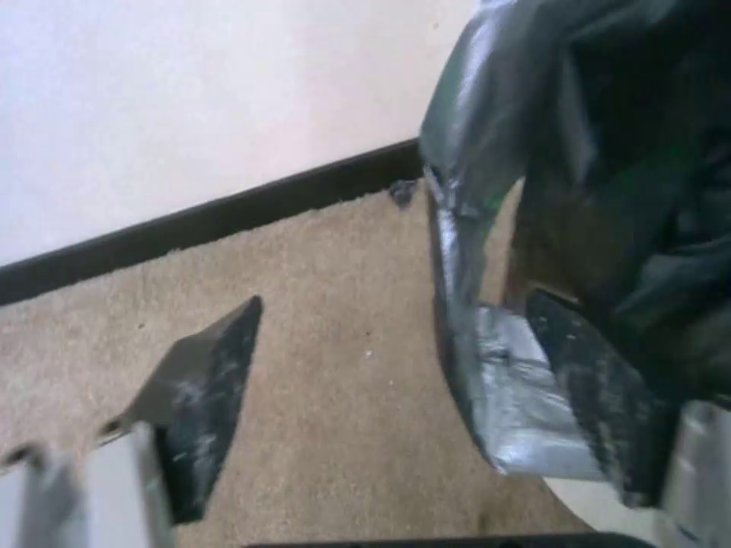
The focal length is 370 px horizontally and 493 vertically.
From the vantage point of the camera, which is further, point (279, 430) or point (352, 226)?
point (352, 226)

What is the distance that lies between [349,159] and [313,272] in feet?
0.443

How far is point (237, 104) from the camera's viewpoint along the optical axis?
47.3 cm

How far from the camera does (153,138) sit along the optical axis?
1.580 feet

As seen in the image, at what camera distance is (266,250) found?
1.755 feet

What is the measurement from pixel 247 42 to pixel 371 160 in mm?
196

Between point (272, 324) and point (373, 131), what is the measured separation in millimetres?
242

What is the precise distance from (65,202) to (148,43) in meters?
0.225

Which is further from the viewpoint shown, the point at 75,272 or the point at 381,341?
the point at 75,272

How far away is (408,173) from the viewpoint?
55.1 centimetres

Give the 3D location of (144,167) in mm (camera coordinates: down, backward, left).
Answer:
(-114, -501, 303)

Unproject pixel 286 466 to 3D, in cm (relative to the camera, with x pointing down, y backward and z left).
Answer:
(14.4, -37.6, 8.0)

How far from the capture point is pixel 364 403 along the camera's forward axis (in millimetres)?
399

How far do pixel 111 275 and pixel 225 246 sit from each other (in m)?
0.185

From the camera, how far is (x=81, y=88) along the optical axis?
43.5 cm

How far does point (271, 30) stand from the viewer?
1.413ft

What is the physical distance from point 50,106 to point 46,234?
0.167 meters

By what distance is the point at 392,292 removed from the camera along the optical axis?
46.4 centimetres

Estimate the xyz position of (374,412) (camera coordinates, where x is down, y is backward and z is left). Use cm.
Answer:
(10.7, -39.3, -1.0)

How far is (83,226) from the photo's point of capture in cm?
53.5
